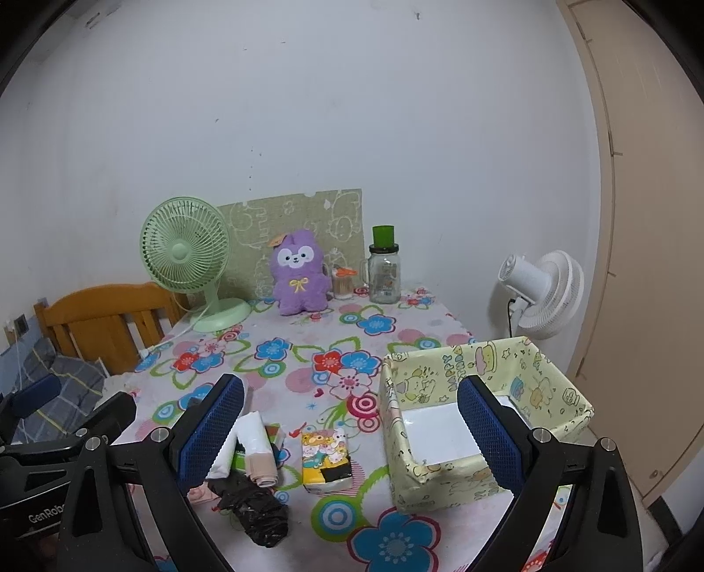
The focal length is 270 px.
If someone pokes the right side of the purple plush toy from the camera's perspective, does it slide closer or farther with respect to the green fan?
=> closer
Which is horizontally closer to the image's left edge, the green fan or the purple plush toy?
=> the green fan
Which half of a mirrored copy of this photo contains the part of the yellow cartoon-print fabric bin near <511, 366>, left or right?
=> left
